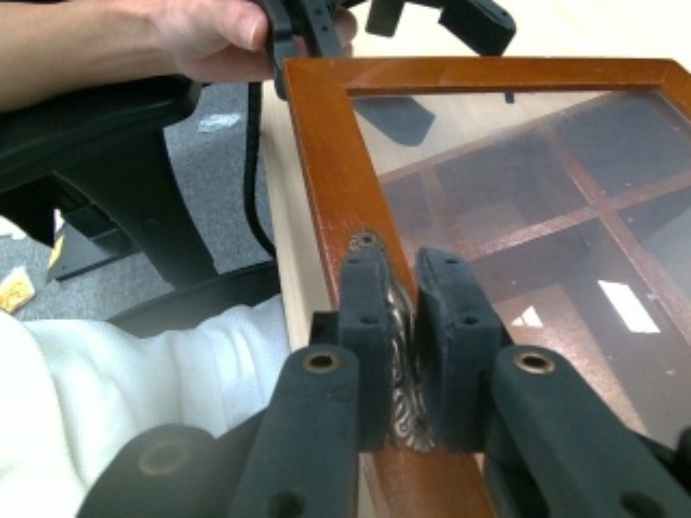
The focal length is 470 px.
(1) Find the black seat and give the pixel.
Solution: column 63, row 139
